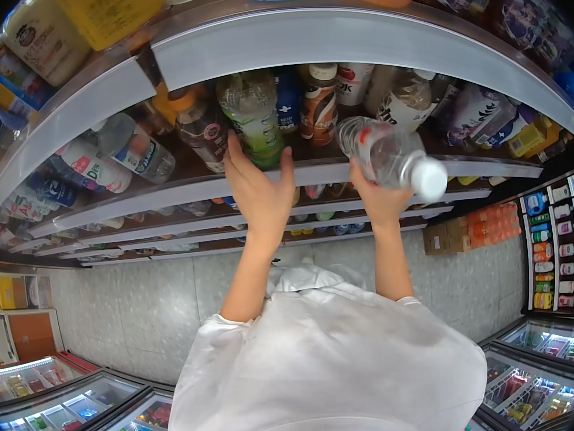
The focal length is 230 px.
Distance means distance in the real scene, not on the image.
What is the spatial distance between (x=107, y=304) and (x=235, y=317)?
82.37 inches

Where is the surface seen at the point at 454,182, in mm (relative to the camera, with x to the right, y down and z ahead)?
(659, -139, 702)

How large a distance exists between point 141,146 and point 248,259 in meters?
0.235

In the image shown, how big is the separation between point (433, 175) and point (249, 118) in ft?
0.628

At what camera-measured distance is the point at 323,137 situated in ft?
1.109

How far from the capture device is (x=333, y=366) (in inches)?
7.64

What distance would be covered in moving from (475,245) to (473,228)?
3.70 inches

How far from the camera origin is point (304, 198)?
2.192ft

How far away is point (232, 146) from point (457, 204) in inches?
46.90

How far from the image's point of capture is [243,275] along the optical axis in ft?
1.091

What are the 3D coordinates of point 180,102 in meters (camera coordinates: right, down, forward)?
(-0.108, -0.116, 0.191)

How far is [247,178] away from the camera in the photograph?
0.263 m

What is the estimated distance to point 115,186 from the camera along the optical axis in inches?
13.55

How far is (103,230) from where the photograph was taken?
72.1cm

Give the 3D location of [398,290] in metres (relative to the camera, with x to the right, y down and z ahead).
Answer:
(0.190, 0.125, 0.334)

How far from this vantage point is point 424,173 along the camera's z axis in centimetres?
15.5

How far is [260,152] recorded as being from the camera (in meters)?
0.327
